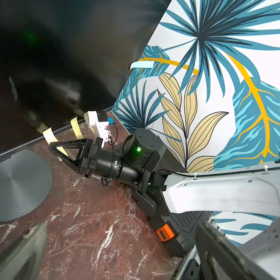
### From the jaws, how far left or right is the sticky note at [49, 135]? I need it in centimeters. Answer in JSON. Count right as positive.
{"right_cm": -15.6}

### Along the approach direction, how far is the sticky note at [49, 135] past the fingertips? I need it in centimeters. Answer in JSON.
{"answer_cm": 24.7}

